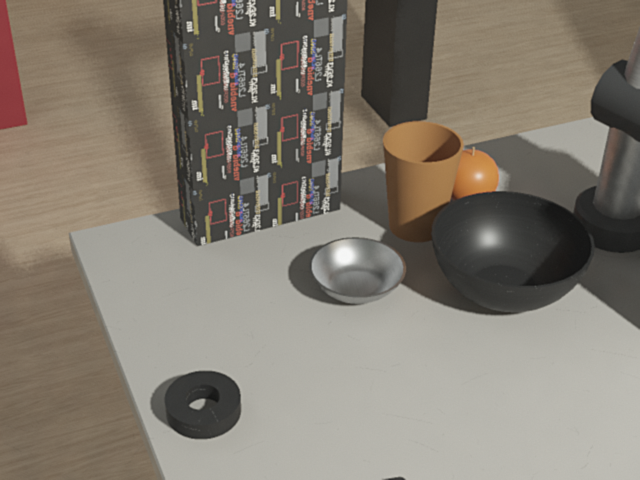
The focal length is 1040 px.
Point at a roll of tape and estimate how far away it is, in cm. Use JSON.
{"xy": [205, 418], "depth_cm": 93.8}
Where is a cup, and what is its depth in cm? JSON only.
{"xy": [419, 181], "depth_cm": 112.3}
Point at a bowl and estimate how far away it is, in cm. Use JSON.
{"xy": [357, 269], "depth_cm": 113.8}
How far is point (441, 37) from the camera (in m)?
3.58
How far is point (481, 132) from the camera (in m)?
3.08
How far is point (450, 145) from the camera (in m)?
1.17
